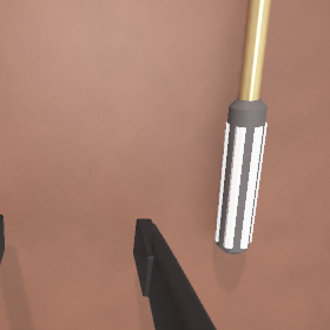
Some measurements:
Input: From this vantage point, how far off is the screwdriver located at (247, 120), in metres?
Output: About 0.172 m.
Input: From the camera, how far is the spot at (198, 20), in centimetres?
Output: Somewhere near 16.9 cm.
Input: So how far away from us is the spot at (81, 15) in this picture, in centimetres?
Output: 15.9 cm from the camera.
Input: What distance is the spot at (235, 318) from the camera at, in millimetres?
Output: I'd say 228 mm.
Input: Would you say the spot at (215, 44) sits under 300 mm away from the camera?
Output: yes
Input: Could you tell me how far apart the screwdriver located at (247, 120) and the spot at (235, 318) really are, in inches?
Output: Looks like 4.5 in.
